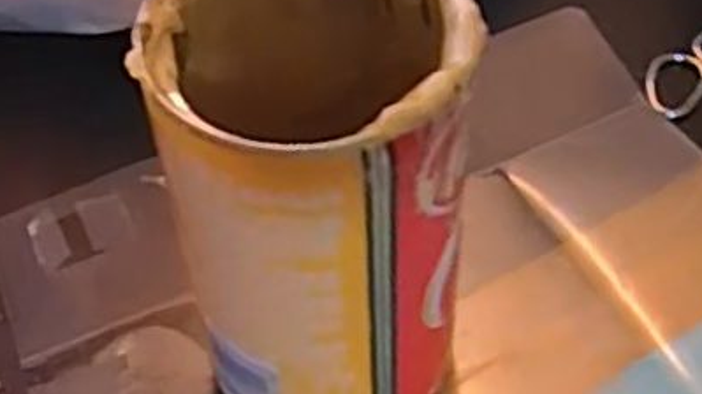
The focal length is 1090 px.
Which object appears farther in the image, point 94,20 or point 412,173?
point 94,20

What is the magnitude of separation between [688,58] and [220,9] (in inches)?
7.38

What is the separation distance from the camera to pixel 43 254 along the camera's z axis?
0.305 meters

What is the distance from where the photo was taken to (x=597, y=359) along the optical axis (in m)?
0.287

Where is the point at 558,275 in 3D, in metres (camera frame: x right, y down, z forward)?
(0.058, 0.022, 0.303)

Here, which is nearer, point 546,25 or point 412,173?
point 412,173

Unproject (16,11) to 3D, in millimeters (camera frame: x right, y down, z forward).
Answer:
(-107, -60, 347)

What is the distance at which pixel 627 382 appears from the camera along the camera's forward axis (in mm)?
283

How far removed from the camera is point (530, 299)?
29.9 cm

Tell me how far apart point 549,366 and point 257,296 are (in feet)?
0.333

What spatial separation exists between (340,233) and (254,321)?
38mm

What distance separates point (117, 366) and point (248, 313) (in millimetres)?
82

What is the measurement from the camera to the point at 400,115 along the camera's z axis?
180mm

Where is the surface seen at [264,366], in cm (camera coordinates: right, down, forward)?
(-1.9, 3.7, 24.0)

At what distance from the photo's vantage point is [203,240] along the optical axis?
8.28 inches

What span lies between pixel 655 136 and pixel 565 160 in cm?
3.0

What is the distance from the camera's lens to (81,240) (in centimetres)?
30.7

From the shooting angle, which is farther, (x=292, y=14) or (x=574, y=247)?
(x=574, y=247)

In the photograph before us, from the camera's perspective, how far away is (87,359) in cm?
29.3

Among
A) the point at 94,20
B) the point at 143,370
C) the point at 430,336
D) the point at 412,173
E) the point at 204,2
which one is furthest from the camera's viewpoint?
the point at 94,20

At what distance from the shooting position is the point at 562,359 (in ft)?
0.942

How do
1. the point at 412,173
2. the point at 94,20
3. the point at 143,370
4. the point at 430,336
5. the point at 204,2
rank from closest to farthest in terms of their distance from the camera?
the point at 412,173
the point at 204,2
the point at 430,336
the point at 143,370
the point at 94,20

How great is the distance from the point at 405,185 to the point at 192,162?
0.124 ft
